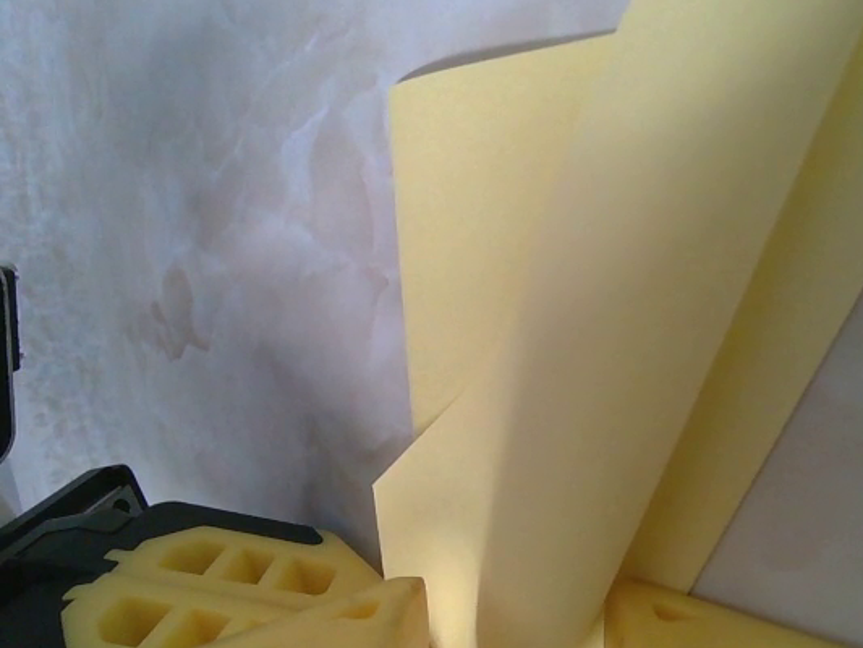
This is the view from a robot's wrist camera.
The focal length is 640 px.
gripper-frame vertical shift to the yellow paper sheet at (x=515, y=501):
16mm up.
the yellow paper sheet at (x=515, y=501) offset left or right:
1mm left.
